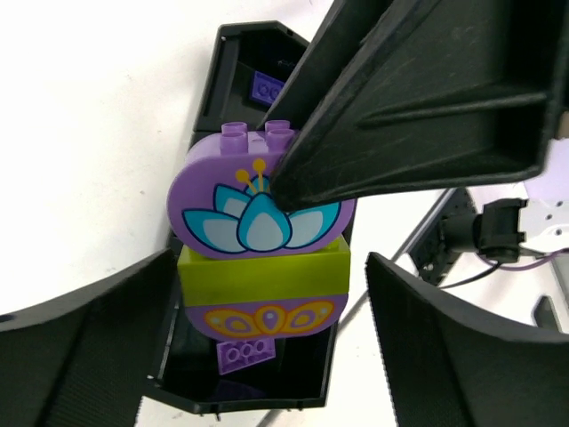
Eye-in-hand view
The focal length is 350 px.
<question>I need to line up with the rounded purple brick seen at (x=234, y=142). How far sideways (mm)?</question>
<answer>left by 9 millimeters</answer>
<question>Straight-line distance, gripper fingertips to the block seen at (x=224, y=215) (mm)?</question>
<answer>42 millimeters</answer>
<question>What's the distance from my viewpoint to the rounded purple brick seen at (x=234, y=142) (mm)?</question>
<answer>104 millimeters</answer>
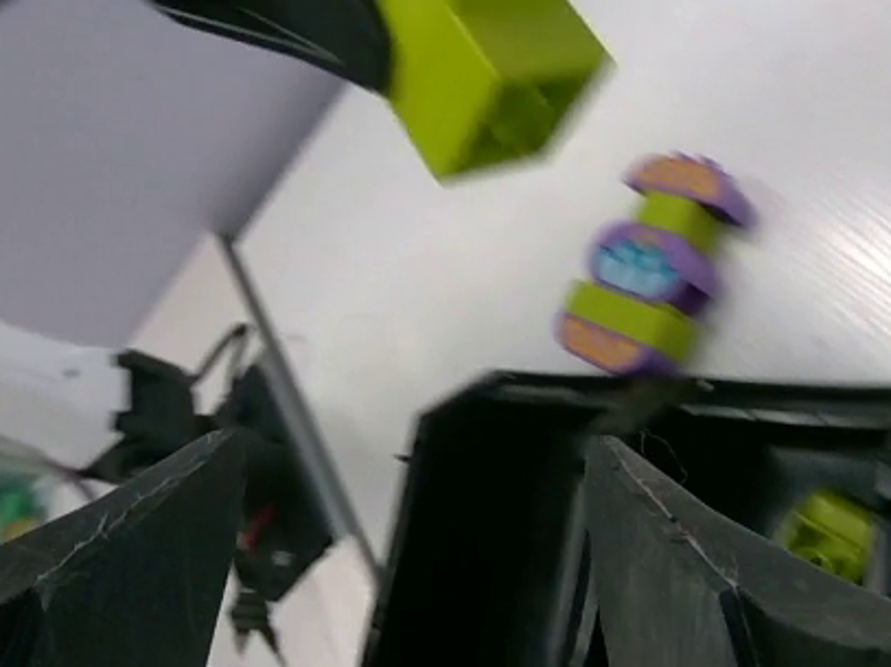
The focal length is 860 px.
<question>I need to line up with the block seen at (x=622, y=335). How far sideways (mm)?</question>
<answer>right by 95 millimeters</answer>
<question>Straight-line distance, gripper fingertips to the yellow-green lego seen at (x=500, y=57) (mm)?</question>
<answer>75 millimeters</answer>
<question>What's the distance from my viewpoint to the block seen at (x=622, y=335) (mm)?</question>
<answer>433 millimeters</answer>
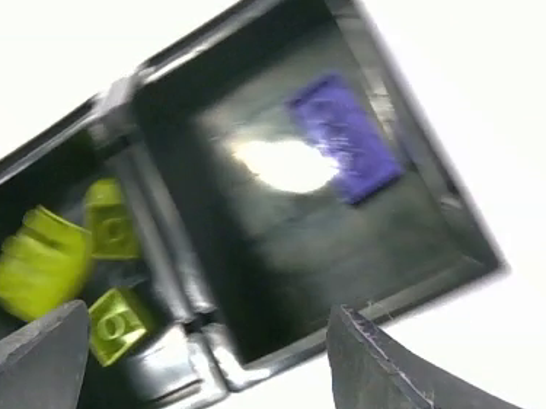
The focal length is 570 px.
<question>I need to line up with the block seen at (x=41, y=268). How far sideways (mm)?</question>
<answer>left by 87 millimeters</answer>
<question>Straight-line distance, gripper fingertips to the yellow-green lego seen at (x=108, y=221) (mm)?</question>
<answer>180 millimeters</answer>
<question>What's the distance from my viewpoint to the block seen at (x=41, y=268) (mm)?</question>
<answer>284 millimeters</answer>
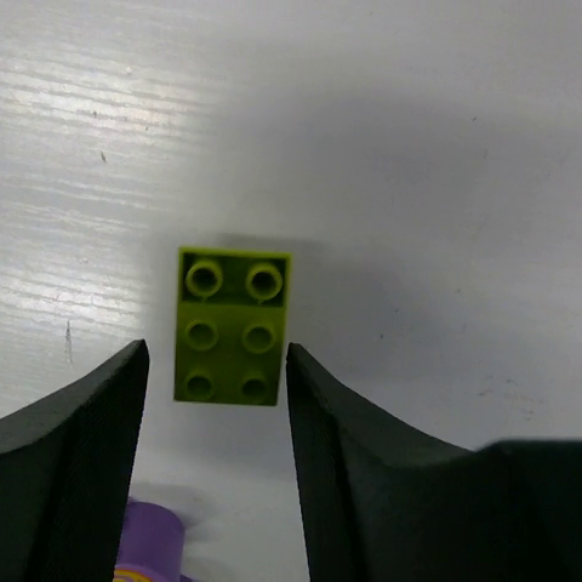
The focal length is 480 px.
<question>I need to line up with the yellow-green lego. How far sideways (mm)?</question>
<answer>right by 5 millimeters</answer>
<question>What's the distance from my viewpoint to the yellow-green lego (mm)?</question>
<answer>132 millimeters</answer>
